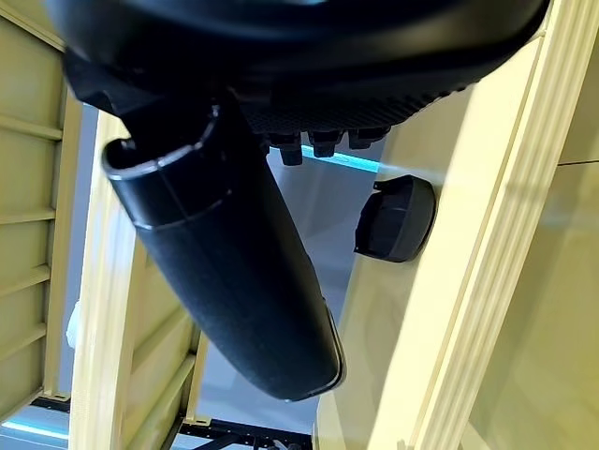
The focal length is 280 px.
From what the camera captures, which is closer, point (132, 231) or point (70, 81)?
point (70, 81)

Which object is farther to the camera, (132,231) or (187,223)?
(132,231)

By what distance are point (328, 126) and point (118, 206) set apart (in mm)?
279

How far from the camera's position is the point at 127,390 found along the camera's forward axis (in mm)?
315

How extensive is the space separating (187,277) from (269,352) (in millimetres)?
25

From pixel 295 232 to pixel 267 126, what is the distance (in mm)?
27

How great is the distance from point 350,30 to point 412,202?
1.213 ft

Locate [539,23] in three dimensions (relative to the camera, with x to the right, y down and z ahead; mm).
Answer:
(43, -38, 49)

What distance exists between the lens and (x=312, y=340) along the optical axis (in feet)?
0.21

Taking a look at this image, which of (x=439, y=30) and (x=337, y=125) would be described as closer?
(x=439, y=30)

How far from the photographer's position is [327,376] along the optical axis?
7.0 centimetres

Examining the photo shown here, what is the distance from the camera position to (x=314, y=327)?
0.211 ft

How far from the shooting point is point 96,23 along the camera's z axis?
1.56 inches

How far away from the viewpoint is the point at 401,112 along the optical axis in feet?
0.21

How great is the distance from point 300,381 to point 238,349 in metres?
0.02

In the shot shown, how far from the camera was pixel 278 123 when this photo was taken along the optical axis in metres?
0.07

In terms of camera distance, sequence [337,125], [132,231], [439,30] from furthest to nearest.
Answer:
[132,231]
[337,125]
[439,30]

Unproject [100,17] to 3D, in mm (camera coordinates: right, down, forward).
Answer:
(-28, -31, 40)

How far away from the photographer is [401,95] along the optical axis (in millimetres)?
58

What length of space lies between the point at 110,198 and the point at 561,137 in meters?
0.42

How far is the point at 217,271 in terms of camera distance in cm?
5.3

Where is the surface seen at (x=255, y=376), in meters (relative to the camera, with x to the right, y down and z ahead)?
(-0.010, 0.034, 0.067)

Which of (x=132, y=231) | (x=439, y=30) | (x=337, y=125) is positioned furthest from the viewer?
(x=132, y=231)
